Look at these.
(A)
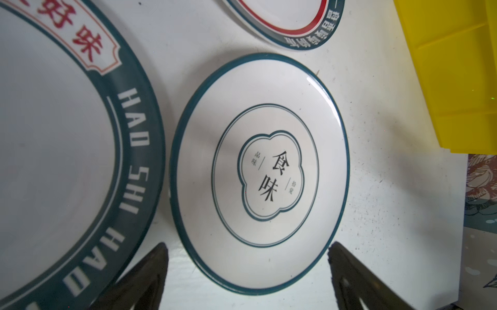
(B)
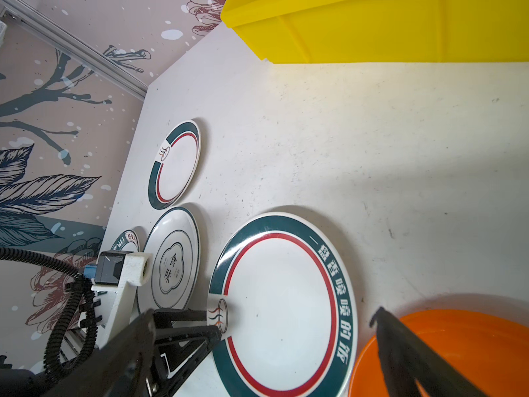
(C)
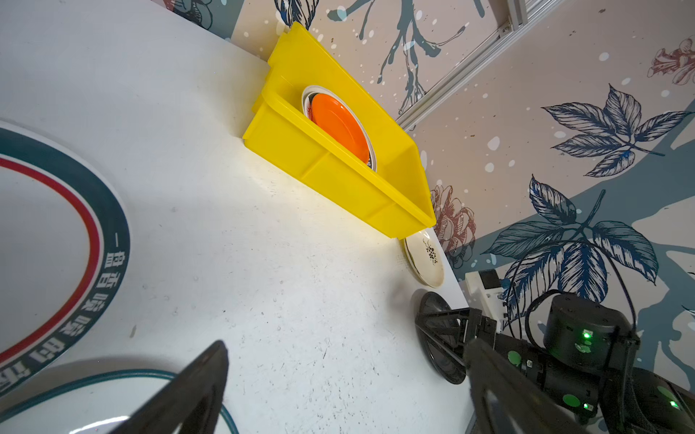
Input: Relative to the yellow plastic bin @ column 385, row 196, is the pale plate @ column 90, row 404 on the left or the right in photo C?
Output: left
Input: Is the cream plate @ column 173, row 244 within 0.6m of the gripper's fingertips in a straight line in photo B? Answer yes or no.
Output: yes
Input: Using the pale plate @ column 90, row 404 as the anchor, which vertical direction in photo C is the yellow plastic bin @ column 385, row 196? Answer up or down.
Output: up
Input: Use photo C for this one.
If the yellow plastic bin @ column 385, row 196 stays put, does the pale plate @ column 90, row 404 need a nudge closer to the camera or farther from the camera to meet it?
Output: farther
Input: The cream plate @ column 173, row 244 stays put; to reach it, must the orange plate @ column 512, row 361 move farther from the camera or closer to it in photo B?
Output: farther
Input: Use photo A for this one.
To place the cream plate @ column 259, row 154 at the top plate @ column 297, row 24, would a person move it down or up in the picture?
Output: up
